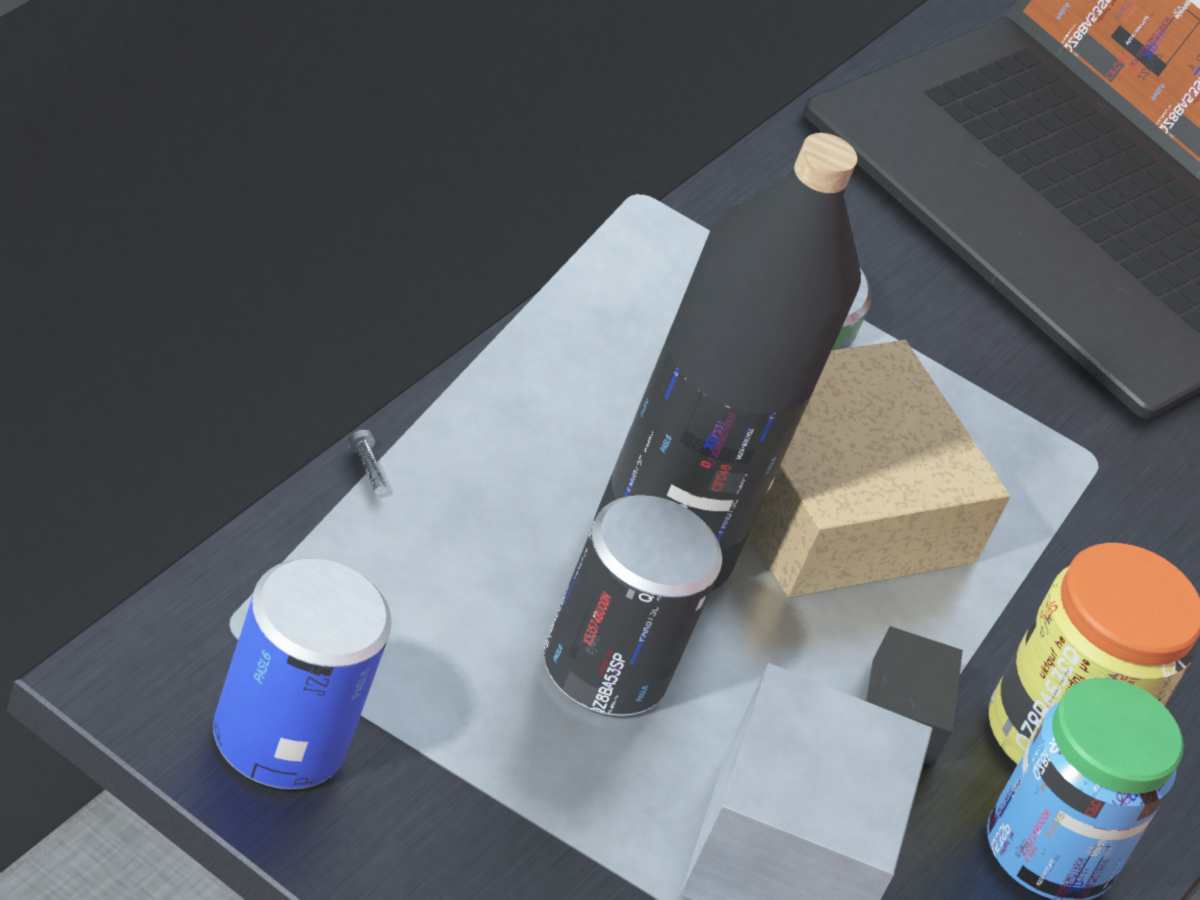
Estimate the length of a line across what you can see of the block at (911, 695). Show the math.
True size ≈ 5.1 cm
Edge pixels: (869, 681), (954, 709)
Size in the image = √((954 − 869)² + (709 − 681)²) = 89 px
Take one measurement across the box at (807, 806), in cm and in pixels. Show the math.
True size ≈ 10.8 cm
Edge pixels: (718, 777), (903, 837)
Size in the image = √((903 − 718)² + (837 − 777)²) = 194 px
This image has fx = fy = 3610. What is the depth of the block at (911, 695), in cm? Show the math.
Distance from the camera = focal length × true size ÷ size in the image = 3610 × 5.1 ÷ 89 = 206.9 cm
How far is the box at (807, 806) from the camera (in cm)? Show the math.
Distance from the camera = focal length × true size ÷ size in the image = 3610 × 10.8 ÷ 194 = 201.0 cm
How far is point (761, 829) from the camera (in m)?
1.902
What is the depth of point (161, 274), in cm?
236.3
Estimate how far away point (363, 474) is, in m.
2.109
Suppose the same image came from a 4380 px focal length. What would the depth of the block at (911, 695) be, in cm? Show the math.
Distance from the camera = focal length × true size ÷ size in the image = 4380 × 5.1 ÷ 89 = 251.0 cm
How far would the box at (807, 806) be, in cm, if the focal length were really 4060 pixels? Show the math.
Distance from the camera = focal length × true size ÷ size in the image = 4060 × 10.8 ÷ 194 = 226.0 cm
